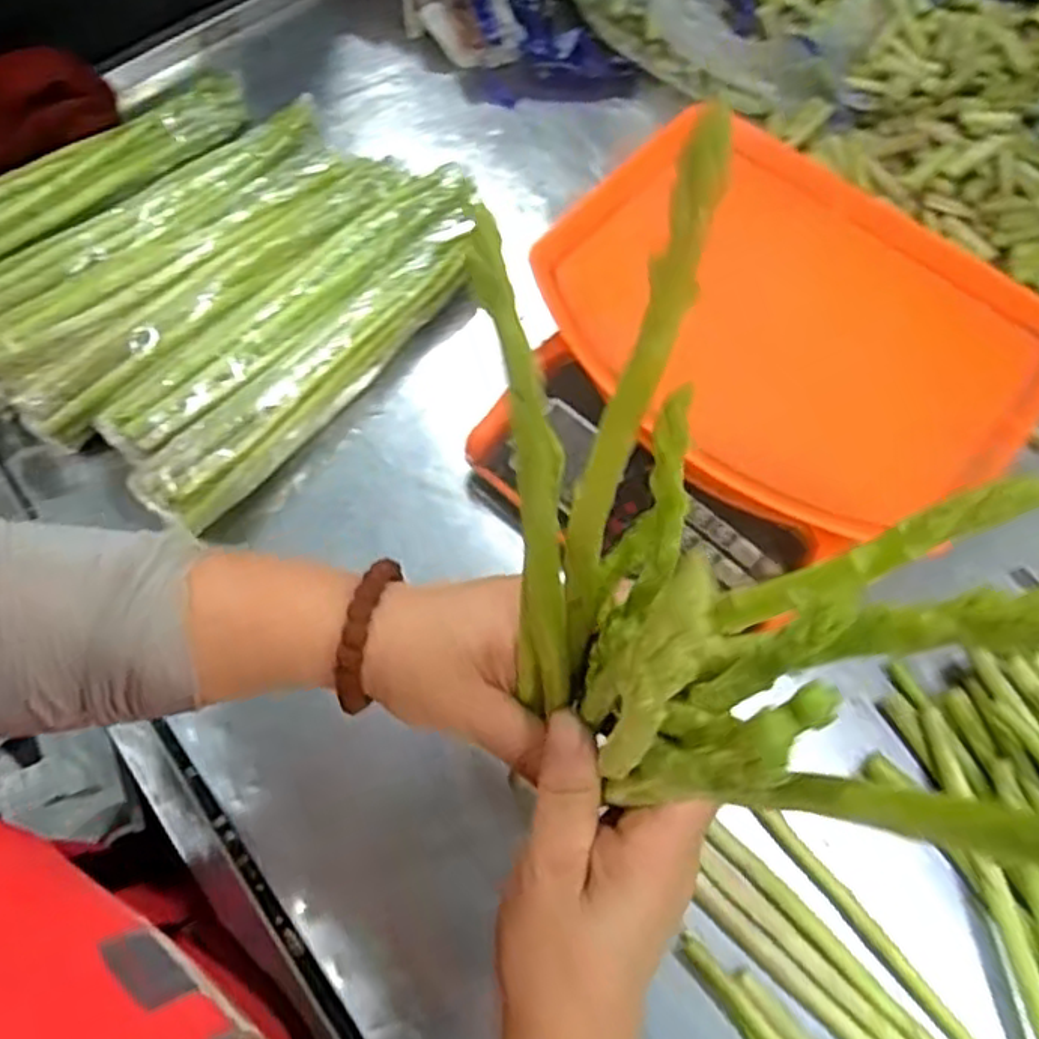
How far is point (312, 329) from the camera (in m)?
0.588
